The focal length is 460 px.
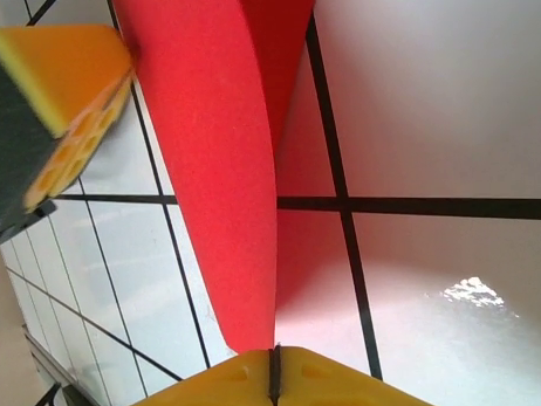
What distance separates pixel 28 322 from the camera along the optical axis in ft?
1.988

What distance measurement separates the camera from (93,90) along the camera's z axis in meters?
0.141

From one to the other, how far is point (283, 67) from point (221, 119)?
0.024m

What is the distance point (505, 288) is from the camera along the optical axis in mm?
92

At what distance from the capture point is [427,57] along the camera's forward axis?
0.090 meters

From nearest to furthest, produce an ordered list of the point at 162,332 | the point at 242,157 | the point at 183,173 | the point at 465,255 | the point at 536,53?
the point at 536,53, the point at 465,255, the point at 242,157, the point at 183,173, the point at 162,332

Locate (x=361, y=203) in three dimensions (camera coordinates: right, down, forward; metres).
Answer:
(0.022, 0.000, 0.114)

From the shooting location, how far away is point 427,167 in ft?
0.319

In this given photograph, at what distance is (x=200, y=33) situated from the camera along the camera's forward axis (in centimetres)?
11.6

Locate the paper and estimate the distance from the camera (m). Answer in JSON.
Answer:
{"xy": [209, 95], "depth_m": 0.122}

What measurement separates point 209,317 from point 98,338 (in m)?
0.193

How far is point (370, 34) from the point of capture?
0.098 metres

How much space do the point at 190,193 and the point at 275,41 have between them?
6.9 cm

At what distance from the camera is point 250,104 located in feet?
0.355

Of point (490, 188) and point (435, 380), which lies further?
point (435, 380)

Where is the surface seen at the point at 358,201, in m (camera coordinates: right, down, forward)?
(0.022, 0.000, 0.114)

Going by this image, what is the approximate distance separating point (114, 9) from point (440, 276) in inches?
6.04

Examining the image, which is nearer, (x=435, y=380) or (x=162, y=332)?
(x=435, y=380)
